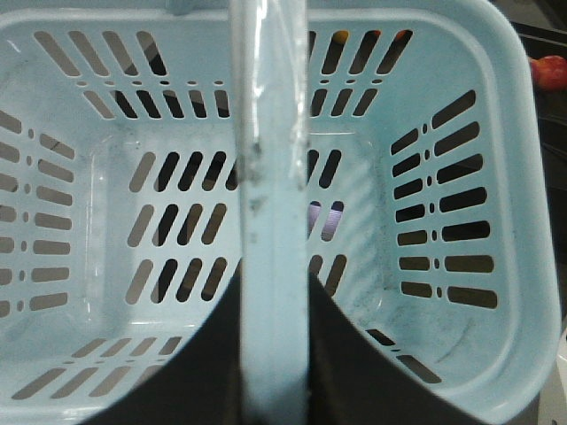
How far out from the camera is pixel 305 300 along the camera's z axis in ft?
0.28

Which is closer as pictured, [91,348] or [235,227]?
[91,348]

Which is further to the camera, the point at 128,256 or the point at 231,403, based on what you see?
the point at 128,256

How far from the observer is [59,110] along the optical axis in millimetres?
286

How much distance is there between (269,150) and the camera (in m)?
0.09

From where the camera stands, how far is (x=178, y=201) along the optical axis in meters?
0.34

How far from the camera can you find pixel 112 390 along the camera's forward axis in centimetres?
20.9

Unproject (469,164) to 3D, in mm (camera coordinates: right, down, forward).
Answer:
(108, -16, 241)

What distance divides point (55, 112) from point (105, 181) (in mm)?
68

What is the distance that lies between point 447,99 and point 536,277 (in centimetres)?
10.6

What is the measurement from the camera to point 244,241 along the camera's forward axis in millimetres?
85

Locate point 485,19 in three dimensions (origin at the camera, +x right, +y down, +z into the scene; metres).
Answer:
(0.097, -0.080, 0.201)

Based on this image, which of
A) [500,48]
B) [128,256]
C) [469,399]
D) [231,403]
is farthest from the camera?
[128,256]

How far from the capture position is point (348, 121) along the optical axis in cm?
34.0

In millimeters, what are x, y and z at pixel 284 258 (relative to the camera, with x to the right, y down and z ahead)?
(2, 12, 85)

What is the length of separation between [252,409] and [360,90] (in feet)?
0.82

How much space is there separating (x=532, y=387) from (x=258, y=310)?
152 millimetres

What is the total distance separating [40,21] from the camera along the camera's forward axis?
22.6 cm

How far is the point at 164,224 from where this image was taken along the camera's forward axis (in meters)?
0.34

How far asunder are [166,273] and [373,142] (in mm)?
186

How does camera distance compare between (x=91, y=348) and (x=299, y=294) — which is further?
(x=91, y=348)

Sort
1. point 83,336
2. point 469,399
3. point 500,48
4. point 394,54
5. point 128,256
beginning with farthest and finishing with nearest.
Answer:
1. point 128,256
2. point 83,336
3. point 394,54
4. point 500,48
5. point 469,399
